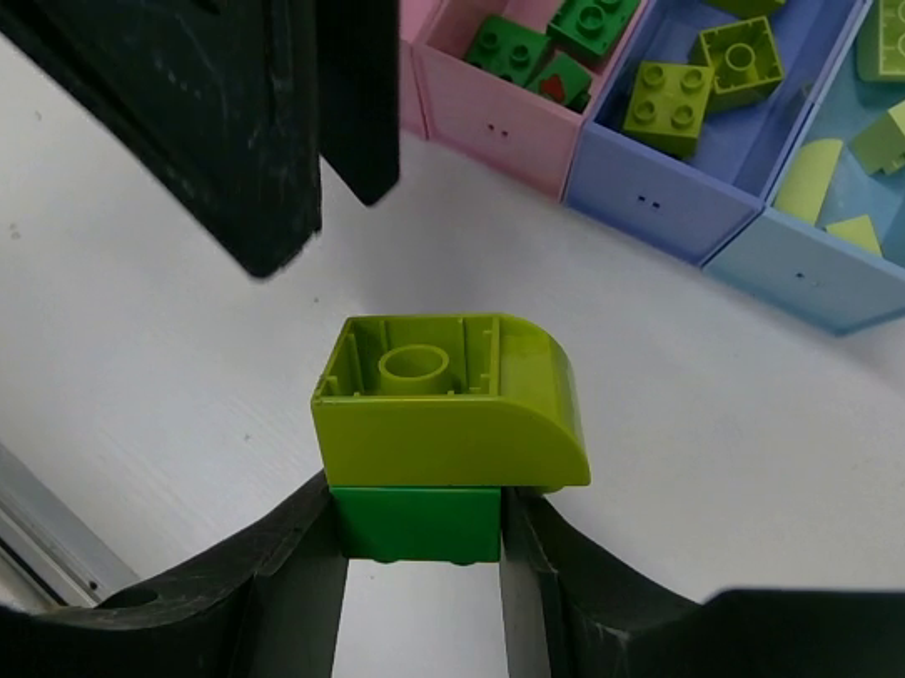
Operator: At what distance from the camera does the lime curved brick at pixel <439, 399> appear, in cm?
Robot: 10.8 cm
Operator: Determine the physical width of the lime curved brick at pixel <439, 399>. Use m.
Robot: 0.047 m
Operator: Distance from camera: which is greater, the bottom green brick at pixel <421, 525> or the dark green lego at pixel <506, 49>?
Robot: The dark green lego
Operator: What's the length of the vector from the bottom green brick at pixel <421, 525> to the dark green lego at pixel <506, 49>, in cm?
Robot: 26.4 cm
